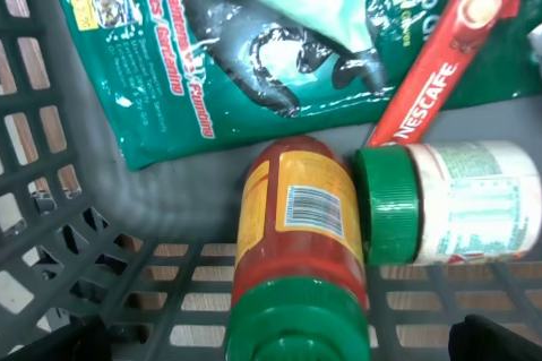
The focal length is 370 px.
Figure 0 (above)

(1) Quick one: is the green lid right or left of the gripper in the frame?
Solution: right
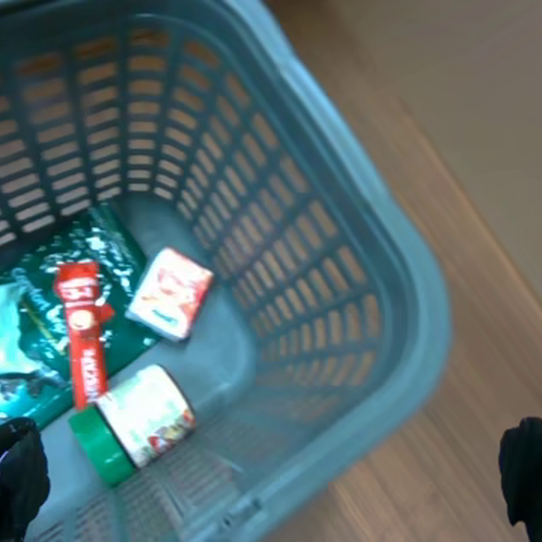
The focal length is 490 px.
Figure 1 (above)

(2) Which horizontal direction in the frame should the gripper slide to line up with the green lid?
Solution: left
